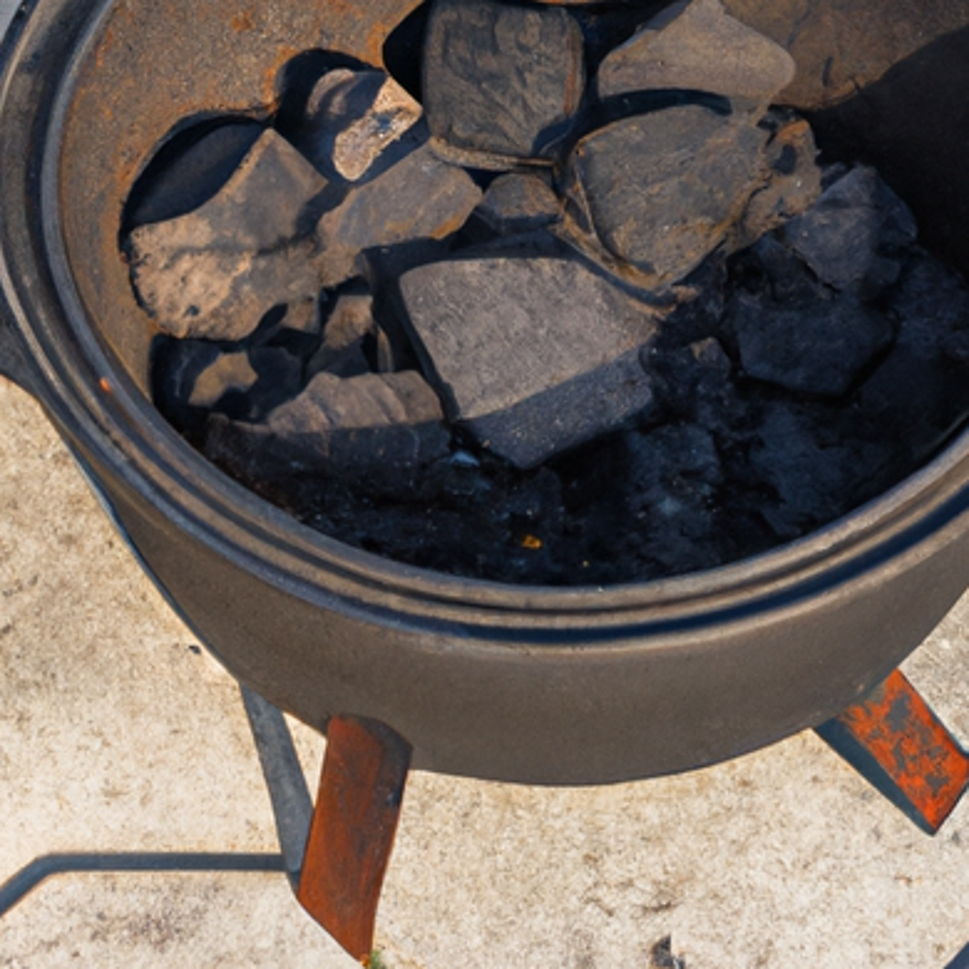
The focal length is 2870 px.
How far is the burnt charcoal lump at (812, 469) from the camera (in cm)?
96.8
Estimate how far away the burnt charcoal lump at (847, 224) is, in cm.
100.8
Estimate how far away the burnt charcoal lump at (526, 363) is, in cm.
97.4
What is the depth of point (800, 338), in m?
0.990
